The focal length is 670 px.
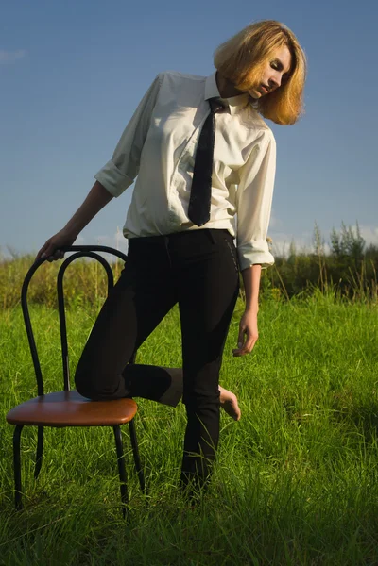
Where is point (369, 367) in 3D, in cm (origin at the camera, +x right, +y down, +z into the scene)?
(134, 63, 496)

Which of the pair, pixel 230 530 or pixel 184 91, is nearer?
pixel 230 530

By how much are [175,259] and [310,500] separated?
109 cm

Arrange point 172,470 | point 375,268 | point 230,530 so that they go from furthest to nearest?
1. point 375,268
2. point 172,470
3. point 230,530

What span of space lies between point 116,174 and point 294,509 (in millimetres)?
1473

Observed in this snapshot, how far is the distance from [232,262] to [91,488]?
1103 millimetres

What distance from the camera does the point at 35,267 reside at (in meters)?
2.76

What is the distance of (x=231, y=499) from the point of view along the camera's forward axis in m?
2.50

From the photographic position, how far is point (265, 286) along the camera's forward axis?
7.75 meters

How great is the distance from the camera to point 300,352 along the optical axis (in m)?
5.34

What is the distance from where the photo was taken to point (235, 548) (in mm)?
2189

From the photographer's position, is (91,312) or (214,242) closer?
(214,242)

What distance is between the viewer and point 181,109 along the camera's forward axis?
2578mm

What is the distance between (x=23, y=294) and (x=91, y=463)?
2.97 ft

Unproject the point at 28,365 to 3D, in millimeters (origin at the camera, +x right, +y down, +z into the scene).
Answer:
(-1146, 591, 4781)

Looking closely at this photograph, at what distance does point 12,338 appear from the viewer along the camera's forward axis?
5.77 metres

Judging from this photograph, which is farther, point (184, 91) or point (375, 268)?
point (375, 268)

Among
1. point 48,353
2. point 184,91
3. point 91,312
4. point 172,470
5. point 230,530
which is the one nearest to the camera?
point 230,530

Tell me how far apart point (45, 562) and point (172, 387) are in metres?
0.81

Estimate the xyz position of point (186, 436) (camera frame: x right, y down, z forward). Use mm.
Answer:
(-9, 604, 2631)

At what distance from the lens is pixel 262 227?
101 inches

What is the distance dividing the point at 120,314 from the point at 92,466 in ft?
3.54

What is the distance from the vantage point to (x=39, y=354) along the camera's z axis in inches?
204
